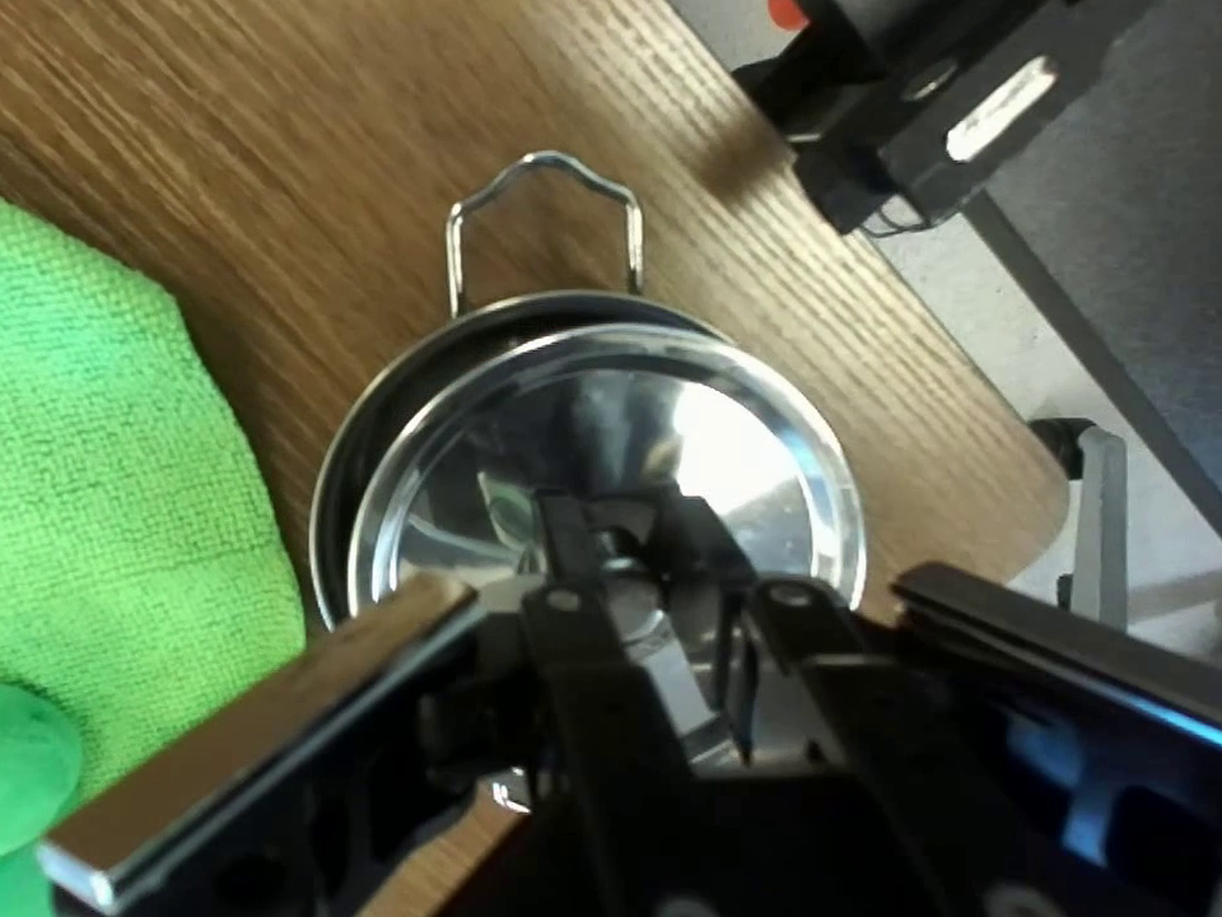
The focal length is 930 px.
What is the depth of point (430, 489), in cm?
17.1
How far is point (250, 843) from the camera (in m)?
0.087
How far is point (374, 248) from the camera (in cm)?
19.8
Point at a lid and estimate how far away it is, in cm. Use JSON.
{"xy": [614, 409], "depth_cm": 17.0}
